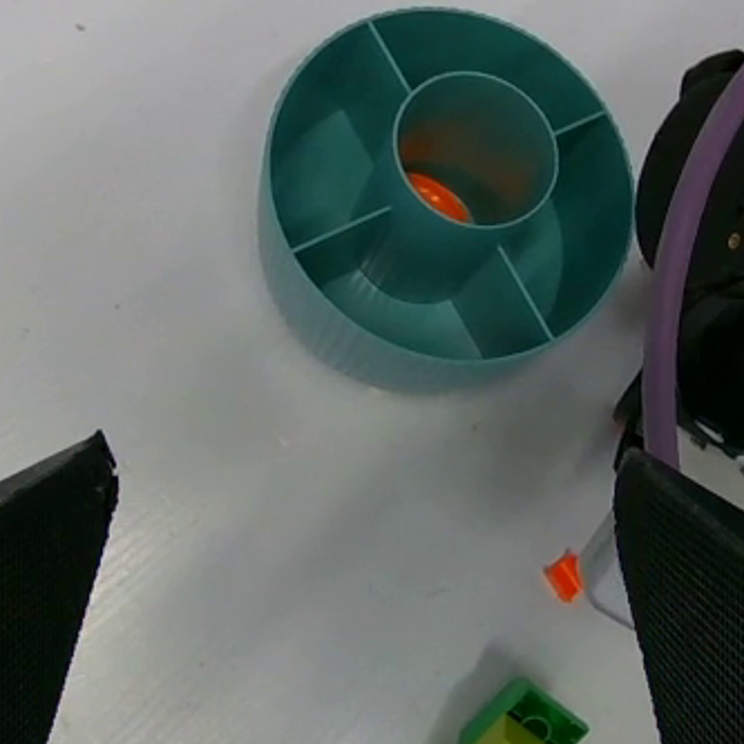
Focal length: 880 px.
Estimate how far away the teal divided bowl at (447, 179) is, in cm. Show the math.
Physical span: about 15.4 cm
Edge pixels: (446, 10), (446, 387)
Span in pixels = 387 - 10 = 377 px
Distance = focal length * physical span / span in pixels = 880 * 15.4 / 377 = 35.9 cm
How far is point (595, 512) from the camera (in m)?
0.418
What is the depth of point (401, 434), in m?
0.407
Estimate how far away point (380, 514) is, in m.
0.397
